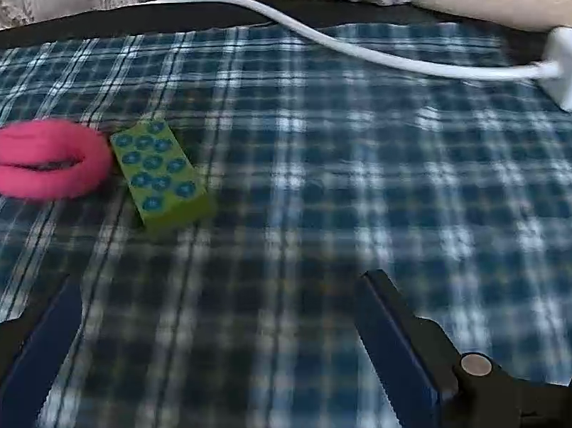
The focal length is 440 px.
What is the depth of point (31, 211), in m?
0.211
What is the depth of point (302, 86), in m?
0.253
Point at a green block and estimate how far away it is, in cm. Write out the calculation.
Location: (164, 184)
Edges: (129, 189), (189, 162)
Apparent size = sqrt((189 - 129)^2 + (189 - 162)^2) = 66 px
Physical size ≈ 3.0 cm
Depth = focal length * physical size / apparent size = 440 * 3.0 / 66 = 20.0 cm
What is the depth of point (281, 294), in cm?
16.5
